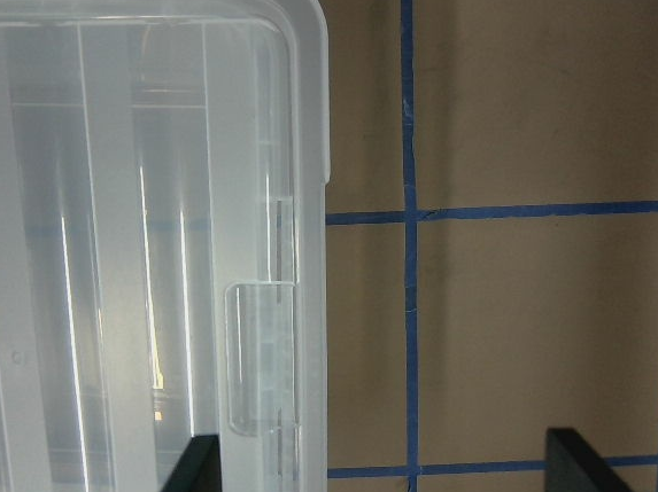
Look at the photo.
If I'm looking through this camera, how far away is the spot at (361, 93)?
A. 437 millimeters B. 713 millimeters
Answer: A.
Tell me how far into the scene the spot at (631, 420) sits, measured from the camera.
A. 485 millimeters B. 238 millimeters C. 991 millimeters D. 2023 millimeters
Answer: A.
the depth at the spot at (369, 218)?
A. 249 millimeters B. 454 millimeters
Answer: B.
What is the distance between the camera and the spot at (549, 90)?
A. 707 millimeters B. 437 millimeters
Answer: B.
